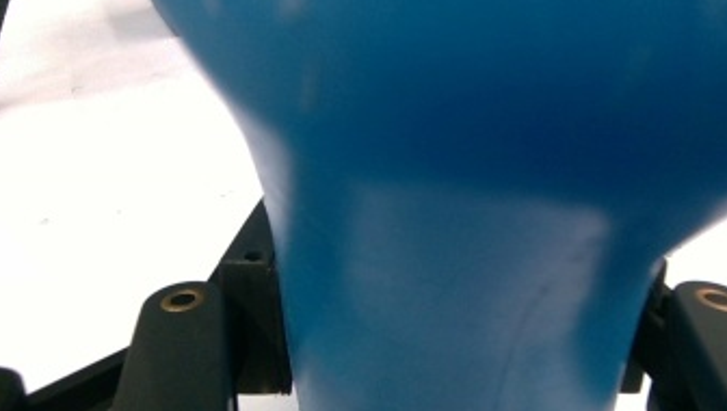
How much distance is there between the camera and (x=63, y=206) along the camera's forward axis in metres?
0.241

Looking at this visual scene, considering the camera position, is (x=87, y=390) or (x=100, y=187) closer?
(x=87, y=390)

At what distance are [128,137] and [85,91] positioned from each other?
8.2 cm

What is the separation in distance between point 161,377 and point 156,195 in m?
0.204

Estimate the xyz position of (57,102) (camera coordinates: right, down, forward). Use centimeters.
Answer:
(-21.0, -7.1, 32.6)

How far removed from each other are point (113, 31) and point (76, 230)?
0.271 metres

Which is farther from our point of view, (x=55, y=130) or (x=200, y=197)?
(x=55, y=130)

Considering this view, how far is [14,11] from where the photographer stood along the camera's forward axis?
48.3 cm

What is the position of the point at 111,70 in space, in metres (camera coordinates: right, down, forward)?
(-0.192, -0.103, 0.359)

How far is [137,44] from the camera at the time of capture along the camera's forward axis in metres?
0.392

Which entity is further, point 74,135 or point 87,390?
point 74,135

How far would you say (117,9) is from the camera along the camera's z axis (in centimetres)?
46.5

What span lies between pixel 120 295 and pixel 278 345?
14.4 centimetres

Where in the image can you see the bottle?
(461, 126)

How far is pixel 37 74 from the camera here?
36.2 cm

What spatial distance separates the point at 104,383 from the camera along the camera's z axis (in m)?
0.070

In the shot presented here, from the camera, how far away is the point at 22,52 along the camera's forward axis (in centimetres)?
39.6

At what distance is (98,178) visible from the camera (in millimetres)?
257
